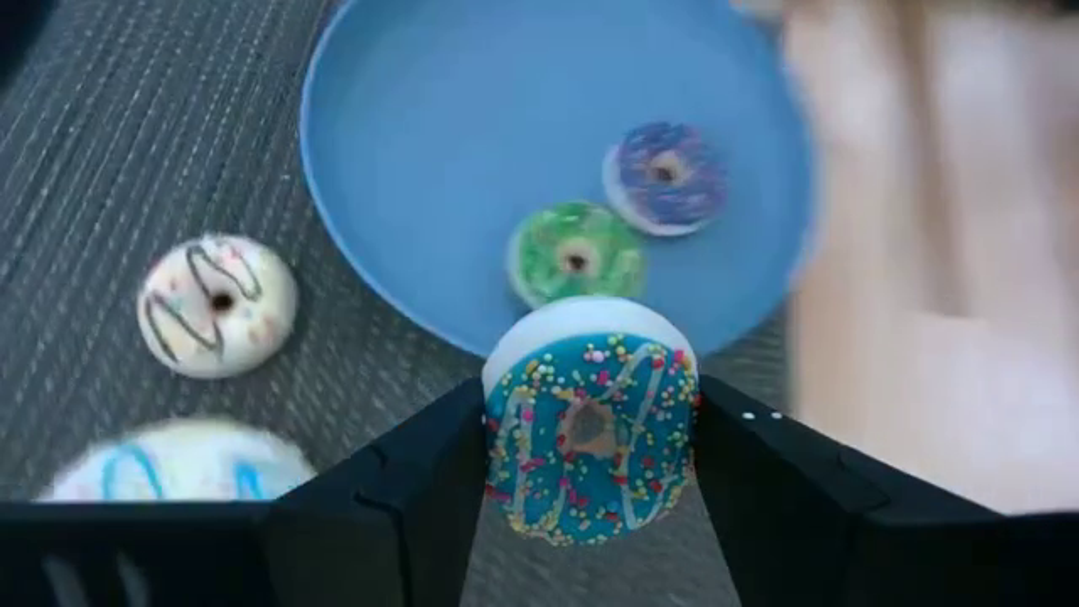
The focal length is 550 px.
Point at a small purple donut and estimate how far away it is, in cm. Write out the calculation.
Pixel: (661, 167)
Endpoints: (623, 138), (707, 221)
Apparent size = √((707 − 623)² + (221 − 138)²) = 118 px
True size ≈ 4.6 cm
Distance from the camera = focal length × true size / apparent size = 550 × 4.6 / 118 = 21.4 cm
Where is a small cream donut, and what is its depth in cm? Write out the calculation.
Pixel: (220, 297)
Endpoints: (185, 242), (249, 369)
Apparent size = √((249 − 185)² + (369 − 242)²) = 142 px
True size ≈ 4.6 cm
Distance from the camera = focal length × true size / apparent size = 550 × 4.6 / 142 = 17.8 cm
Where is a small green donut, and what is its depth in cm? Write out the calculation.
Pixel: (575, 255)
Endpoints: (508, 260), (637, 244)
Apparent size = √((637 − 508)² + (260 − 244)²) = 130 px
True size ≈ 4.6 cm
Distance from the camera = focal length × true size / apparent size = 550 × 4.6 / 130 = 19.5 cm
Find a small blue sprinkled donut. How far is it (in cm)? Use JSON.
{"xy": [590, 370], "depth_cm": 9.0}
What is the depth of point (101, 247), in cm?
19.1
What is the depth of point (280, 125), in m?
0.216
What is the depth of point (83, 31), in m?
0.216
